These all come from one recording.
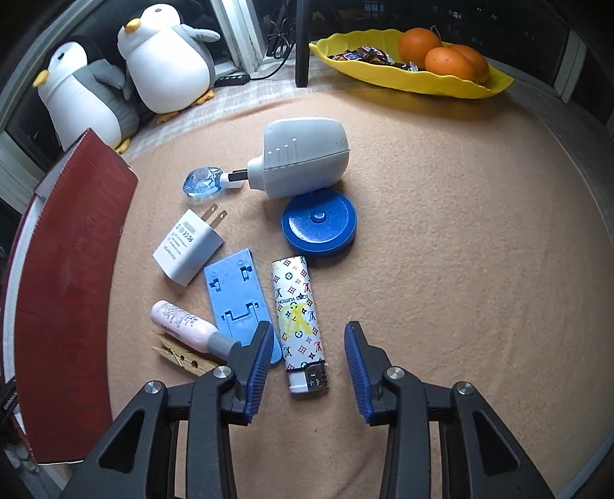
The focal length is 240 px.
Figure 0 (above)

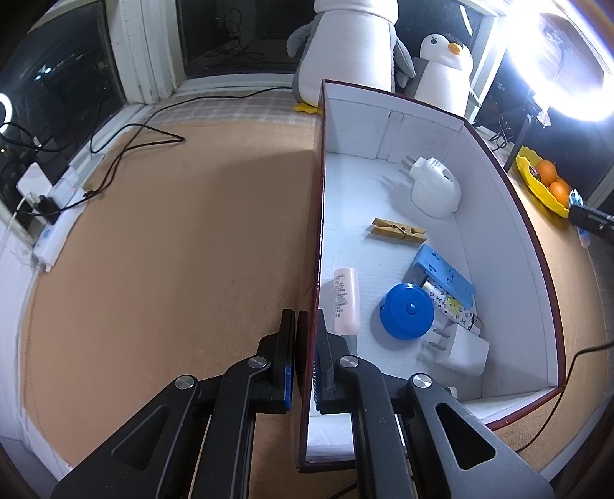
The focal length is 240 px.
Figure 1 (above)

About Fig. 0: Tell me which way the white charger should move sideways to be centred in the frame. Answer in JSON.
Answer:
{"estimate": "right"}
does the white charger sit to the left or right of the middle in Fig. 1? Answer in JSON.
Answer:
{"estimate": "right"}
